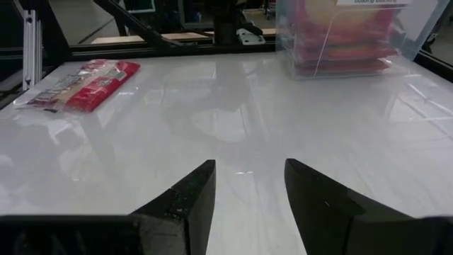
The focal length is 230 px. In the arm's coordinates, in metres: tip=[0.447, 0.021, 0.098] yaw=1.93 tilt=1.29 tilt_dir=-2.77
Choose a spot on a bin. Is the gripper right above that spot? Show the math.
Bin: at (425, 32)
Spot straight below the gripper: below the image
Error right in the image ≈ 0.298 m
Error up in the image ≈ 0.298 m
Image right, in the arm's axes = (cos(yaw), sin(yaw)) = (cos(1.93), sin(1.93)) = (-0.352, 0.936)
Image up, in the arm's axes = (-sin(yaw), cos(yaw)) = (-0.936, -0.352)
Move = error right × image right + error up × image up = 0.298 × (-0.352, 0.936) + 0.298 × (-0.936, -0.352) = (-0.384, 0.174) m
New position = tip + move = (0.447, 0.021) + (-0.384, 0.174) = (0.063, 0.195) m
Length of the move = √((-0.384)² + 0.174²) = 0.422 m
Lined up (within 0.02 m)? 0.422 ≥ 0.02, so no
